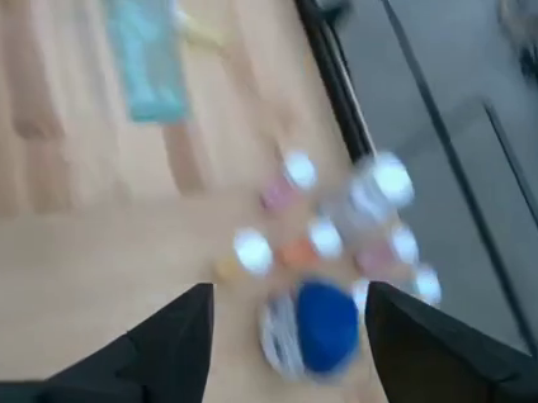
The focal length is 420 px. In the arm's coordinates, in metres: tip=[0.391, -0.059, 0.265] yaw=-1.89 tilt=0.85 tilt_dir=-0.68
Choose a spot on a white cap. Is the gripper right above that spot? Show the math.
White cap: pixel (251, 246)
Going straight down, the gripper lands at: (146, 376)
Error right in the picture ≈ 0.052 m
Error up in the picture ≈ 0.082 m
Picture right, in the arm's axes = (cos(yaw), sin(yaw)) = (cos(-1.89), sin(-1.89)) = (-0.314, -0.949)
Picture up, in the arm's axes = (-sin(yaw), cos(yaw)) = (0.949, -0.314)
Move = error right × picture right + error up × picture up = 0.052 × (-0.314, -0.949) + 0.082 × (0.949, -0.314) = (0.061, -0.075) m
New position = tip + move = (0.391, -0.059) + (0.061, -0.075) = (0.452, -0.134) m
Distance to move = √(0.061² + (-0.075)²) = 0.097 m
Lined up (within 0.02 m)? 0.097 ≥ 0.02, so no
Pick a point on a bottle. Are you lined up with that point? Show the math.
Bottle: pixel (296, 179)
Going straight down, the gripper lands at: (146, 376)
Error right in the picture ≈ 0.088 m
Error up in the picture ≈ 0.145 m
Picture right, in the arm's axes = (cos(yaw), sin(yaw)) = (cos(-1.89), sin(-1.89)) = (-0.314, -0.949)
Picture up, in the arm's axes = (-sin(yaw), cos(yaw)) = (0.949, -0.314)
Move = error right × picture right + error up × picture up = 0.088 × (-0.314, -0.949) + 0.145 × (0.949, -0.314) = (0.110, -0.129) m
New position = tip + move = (0.391, -0.059) + (0.110, -0.129) = (0.501, -0.188) m
Distance to move = √(0.110² + (-0.129)²) = 0.170 m
Lined up (within 0.02 m)? 0.170 ≥ 0.02, so no
